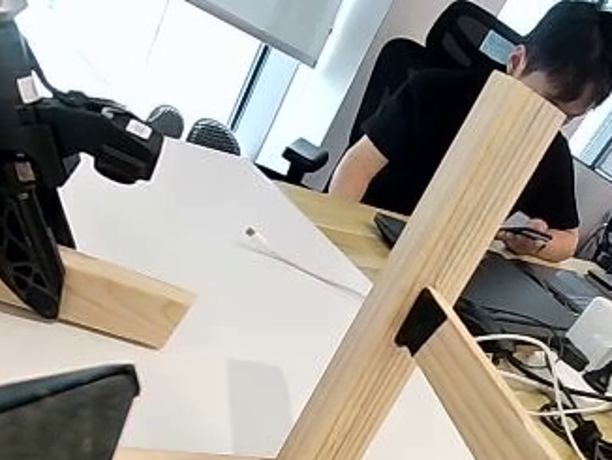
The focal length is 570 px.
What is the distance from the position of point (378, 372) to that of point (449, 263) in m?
0.059

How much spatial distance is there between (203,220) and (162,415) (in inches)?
10.44

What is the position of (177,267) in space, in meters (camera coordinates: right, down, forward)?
(-0.097, 0.031, 0.463)

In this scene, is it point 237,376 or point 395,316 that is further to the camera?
point 237,376

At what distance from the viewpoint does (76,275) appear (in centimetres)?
34.1

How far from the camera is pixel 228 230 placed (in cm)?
56.4

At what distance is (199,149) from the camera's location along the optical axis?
72.3cm

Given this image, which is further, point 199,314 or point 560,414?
point 560,414

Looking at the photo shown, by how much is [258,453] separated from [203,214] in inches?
11.60

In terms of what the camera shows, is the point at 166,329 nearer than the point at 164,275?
Yes

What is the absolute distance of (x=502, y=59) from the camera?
1515mm

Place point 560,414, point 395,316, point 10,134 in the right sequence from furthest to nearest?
point 560,414 > point 10,134 > point 395,316

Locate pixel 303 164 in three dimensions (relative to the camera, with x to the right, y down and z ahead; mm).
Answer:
(-2, -151, 1436)

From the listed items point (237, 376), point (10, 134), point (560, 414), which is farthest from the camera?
point (560, 414)

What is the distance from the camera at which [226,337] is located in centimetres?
40.7

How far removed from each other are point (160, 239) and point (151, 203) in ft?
0.193

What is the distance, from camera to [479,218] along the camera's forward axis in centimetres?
25.0

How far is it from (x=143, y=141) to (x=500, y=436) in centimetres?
23.0

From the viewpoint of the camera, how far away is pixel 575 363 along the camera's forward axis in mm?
657

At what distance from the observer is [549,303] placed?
34.69 inches

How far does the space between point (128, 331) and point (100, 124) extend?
11.6 centimetres

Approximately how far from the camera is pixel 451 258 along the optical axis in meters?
0.250

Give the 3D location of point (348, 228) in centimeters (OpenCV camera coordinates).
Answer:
(5.6, -0.2, 77.3)
